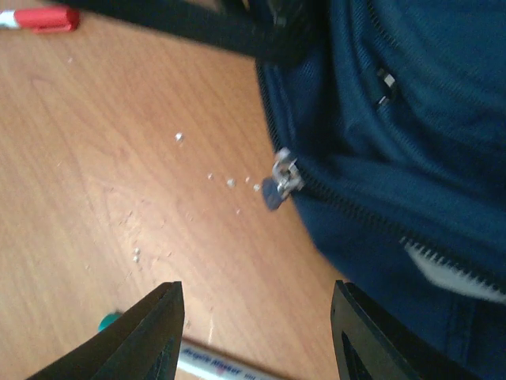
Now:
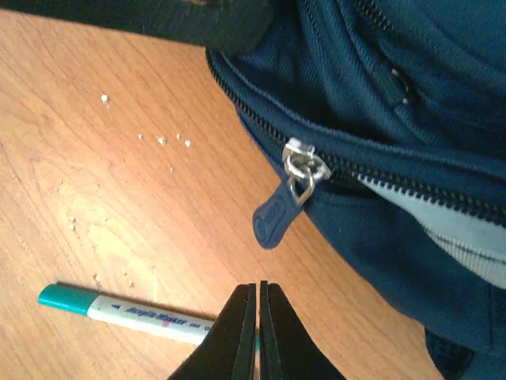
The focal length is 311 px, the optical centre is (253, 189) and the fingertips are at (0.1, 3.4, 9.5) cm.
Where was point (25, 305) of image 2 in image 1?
[84, 330]
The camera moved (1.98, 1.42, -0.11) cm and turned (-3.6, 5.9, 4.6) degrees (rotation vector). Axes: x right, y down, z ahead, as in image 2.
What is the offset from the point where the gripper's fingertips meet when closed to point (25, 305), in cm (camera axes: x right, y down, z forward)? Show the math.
Same point in image 1: (84, 330)
Lens distortion: small
Corrected for the turn = (84, 330) rotated by (3.6, -5.9, -4.6) degrees = (57, 330)
Shift in x = 57 − 25 = 32 px
Pixels from centre = 57 − 253 = -196 px
Depth = (focal length × move right − pixels from centre × move ahead) / shift = (311 × 1.98 − (-196) × (-0.11)) / 32 = (615.78 − 21.56) / 32 = 594.22 / 32 = 18.6 cm
Right of the camera ≈ -13.8 cm
Down from the camera ≈ 7.0 cm
From the fingertips = (right, down, depth) − fingertips = (-13.8, 7.0, 18.6) − (0.1, 3.4, 9.5) = (-13.9, 3.6, 9.1) cm
Is that point where the fingertips would close? no
